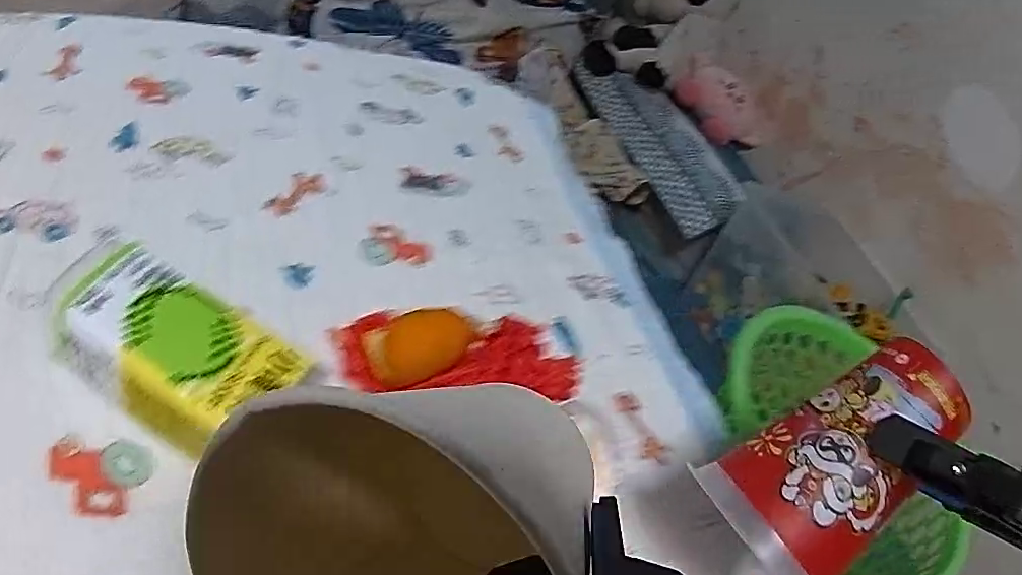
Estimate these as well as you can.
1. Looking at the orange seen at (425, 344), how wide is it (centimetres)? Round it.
3 cm, roughly.
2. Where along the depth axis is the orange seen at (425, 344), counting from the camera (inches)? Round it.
Somewhere near 10 in.
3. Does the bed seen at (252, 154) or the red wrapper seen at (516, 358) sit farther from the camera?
My answer is the bed.
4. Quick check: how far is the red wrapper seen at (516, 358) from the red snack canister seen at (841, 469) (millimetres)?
About 147 mm, straight-line.
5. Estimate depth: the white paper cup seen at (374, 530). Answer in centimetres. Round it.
14 cm.
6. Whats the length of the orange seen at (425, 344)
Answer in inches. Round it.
Somewhere around 2 in.
